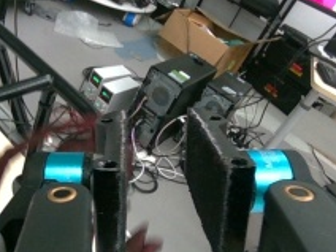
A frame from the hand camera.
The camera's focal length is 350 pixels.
Is point 324,23 nearer than 5m to the camera or not? Yes or no? -> yes
Is point 145,119 nearer than 0.8m to the camera or not? Yes or no? -> no
Is point 320,148 nearer than 3.7m to the camera or not? Yes or no? -> yes
Is point 35,210 nearer than 0.03m to the camera or not? Yes or no? -> no
Is point 119,31 nearer than 1m to the camera or not? Yes or no? -> no
